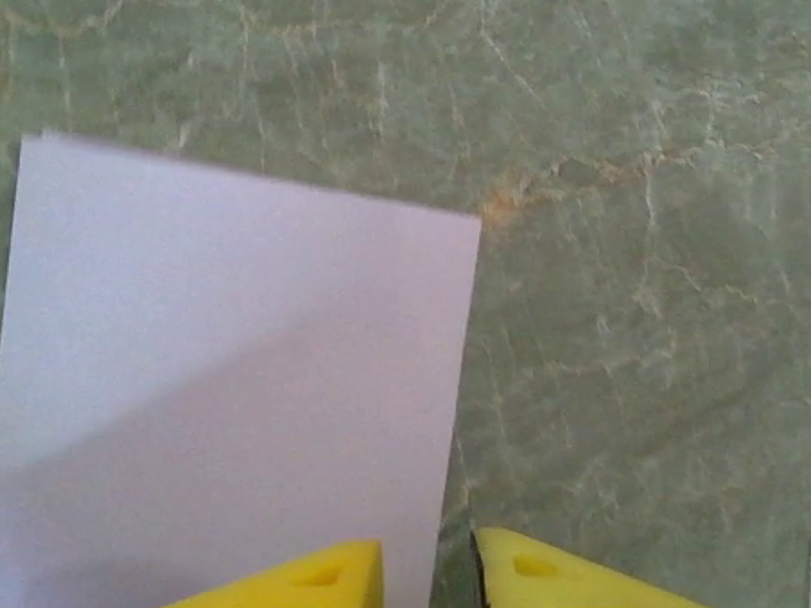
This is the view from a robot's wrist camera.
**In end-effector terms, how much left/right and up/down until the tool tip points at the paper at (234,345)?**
41 mm left / 1 mm up

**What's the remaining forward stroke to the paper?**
59 mm

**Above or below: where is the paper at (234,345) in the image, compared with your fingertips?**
above

